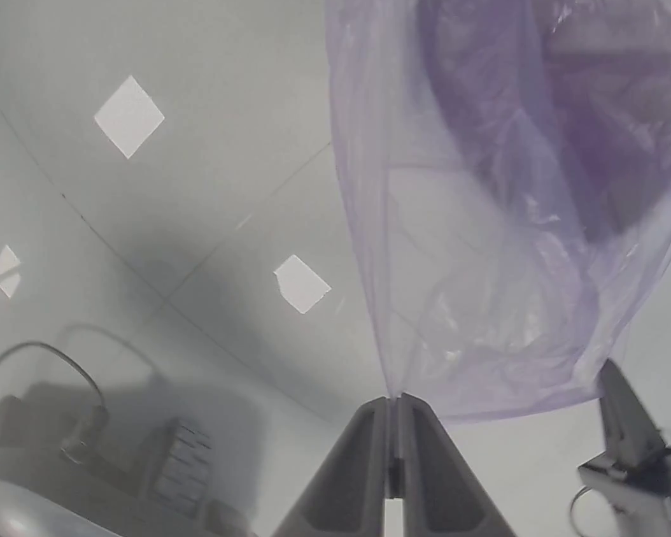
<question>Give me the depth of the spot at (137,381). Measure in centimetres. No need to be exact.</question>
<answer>Estimated at 40 cm.</answer>
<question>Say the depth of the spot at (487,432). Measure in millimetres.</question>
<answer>Roughly 536 mm.</answer>
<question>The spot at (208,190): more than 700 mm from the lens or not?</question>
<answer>No.</answer>
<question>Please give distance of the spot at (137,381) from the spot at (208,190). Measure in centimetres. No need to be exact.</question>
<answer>I'd say 27 cm.</answer>
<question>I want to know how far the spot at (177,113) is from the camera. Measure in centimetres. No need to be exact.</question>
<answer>The camera is 30 cm from the spot at (177,113).</answer>
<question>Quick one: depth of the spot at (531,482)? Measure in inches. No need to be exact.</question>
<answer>It's 26 in away.</answer>
